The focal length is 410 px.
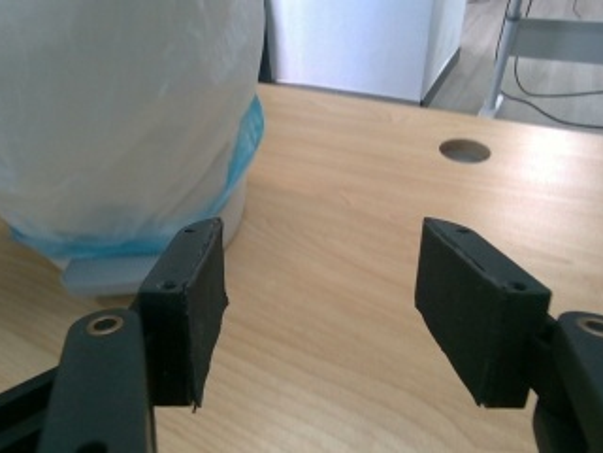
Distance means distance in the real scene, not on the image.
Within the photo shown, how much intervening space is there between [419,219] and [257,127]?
0.153 metres

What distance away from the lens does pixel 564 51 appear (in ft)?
5.045

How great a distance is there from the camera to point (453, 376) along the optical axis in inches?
9.35

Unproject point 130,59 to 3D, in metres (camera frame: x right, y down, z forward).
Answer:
(-0.078, -0.076, 0.184)

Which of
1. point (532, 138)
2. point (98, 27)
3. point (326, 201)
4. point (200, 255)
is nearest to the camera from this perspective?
point (200, 255)

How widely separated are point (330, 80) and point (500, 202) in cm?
165.8

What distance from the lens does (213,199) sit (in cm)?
28.3

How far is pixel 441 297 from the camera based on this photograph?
0.093 m

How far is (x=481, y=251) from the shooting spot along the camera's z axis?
0.085 m

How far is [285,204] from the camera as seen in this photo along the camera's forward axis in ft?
1.209

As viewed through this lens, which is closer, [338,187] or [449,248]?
[449,248]

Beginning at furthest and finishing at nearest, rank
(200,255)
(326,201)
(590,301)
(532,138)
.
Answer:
(532,138) > (326,201) > (590,301) > (200,255)

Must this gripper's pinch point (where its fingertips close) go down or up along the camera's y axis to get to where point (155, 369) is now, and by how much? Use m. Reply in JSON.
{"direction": "down", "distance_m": 0.018}

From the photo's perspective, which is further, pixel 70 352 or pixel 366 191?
pixel 366 191

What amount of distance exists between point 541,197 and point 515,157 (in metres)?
0.065

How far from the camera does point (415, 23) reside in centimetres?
159.0

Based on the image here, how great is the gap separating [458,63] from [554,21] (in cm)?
76.8

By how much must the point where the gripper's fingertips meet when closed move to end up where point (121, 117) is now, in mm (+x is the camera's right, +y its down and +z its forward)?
(-94, -62, 87)

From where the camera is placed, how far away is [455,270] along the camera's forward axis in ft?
0.286

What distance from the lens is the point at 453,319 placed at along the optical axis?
8.8 cm

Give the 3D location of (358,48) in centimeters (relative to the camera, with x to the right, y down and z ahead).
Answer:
(24.1, -75.4, 173.8)

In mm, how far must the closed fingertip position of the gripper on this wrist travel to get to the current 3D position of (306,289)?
183

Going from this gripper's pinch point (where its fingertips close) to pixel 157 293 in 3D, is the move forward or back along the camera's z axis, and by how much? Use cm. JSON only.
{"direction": "back", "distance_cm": 4.1}

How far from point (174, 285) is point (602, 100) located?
2273mm

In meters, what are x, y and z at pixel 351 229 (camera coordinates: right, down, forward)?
(0.041, 0.002, 0.339)

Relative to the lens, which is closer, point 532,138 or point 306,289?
point 306,289

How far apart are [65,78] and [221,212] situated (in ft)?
0.473
